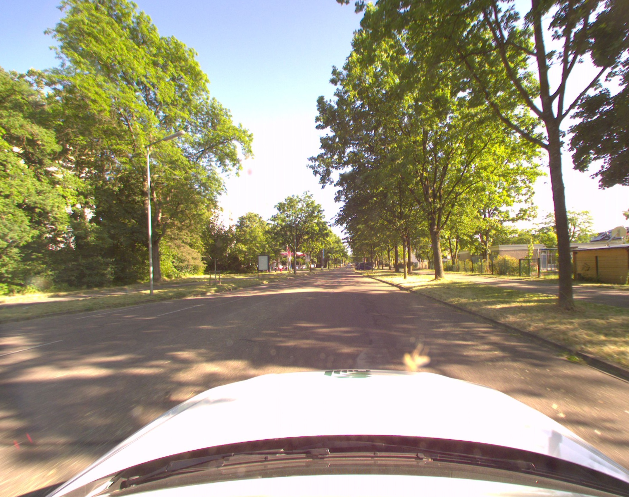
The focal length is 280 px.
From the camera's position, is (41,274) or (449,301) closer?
(449,301)

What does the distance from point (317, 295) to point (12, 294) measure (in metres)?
18.1

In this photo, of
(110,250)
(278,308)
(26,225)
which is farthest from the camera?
(110,250)

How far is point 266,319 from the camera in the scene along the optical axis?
26.1 ft

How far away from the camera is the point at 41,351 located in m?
6.12

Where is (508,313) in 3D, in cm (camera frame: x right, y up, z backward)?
(528, -173, -710)

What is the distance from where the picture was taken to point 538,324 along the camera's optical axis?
5.64m

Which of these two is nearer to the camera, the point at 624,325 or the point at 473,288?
the point at 624,325

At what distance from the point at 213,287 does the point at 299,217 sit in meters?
26.8

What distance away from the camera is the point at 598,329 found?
16.2ft

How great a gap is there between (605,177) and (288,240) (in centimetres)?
4030

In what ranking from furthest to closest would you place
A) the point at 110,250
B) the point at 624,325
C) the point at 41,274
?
the point at 110,250 > the point at 41,274 > the point at 624,325

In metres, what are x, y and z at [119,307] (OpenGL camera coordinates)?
(-8.90, -2.72, -14.04)

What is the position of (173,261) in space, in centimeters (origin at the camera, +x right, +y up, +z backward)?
(-1767, -178, -3831)

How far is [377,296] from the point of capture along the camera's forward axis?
43.2 feet

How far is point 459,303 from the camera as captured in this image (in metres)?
9.47

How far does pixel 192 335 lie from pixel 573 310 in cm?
942

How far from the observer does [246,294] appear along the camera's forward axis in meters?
16.9

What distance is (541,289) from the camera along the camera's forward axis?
12332mm

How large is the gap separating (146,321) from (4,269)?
594 inches

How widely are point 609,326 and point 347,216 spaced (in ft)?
67.7

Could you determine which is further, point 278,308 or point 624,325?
point 278,308

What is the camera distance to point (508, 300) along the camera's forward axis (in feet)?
29.2
